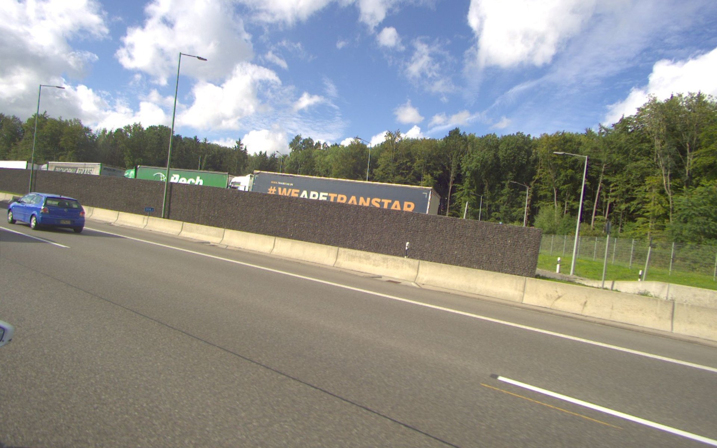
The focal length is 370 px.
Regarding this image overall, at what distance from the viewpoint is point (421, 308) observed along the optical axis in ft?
27.5

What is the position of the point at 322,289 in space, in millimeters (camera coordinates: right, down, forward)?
(-961, 1351, 9372)

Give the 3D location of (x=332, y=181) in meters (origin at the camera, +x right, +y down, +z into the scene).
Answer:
(-1.85, -3.42, 24.93)

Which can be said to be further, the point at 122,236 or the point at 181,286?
the point at 122,236

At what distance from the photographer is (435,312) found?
8.23 m

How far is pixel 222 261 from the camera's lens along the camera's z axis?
12.4 meters

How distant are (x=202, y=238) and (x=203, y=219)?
279 inches

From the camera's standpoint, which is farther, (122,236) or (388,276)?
(122,236)

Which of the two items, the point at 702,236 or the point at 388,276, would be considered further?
the point at 702,236

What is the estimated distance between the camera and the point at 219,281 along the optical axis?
852 centimetres

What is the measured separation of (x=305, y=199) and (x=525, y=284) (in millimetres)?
14355

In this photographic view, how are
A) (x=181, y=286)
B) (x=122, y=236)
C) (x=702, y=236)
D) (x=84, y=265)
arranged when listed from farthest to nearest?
(x=702, y=236) → (x=122, y=236) → (x=84, y=265) → (x=181, y=286)

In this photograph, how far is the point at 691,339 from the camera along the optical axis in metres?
8.72

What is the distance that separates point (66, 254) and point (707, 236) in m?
47.0

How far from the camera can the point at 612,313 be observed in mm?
10025

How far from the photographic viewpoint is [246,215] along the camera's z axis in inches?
943

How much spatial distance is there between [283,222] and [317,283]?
13.2 metres

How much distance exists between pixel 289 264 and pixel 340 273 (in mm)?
2186

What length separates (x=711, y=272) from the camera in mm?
30458

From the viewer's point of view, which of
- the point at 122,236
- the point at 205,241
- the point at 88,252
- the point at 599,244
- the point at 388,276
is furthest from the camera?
the point at 599,244

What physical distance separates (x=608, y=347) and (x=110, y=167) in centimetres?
4813

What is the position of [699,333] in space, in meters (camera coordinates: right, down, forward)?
(8.33, 2.35, 9.05)

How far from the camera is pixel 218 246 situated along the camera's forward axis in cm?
1767
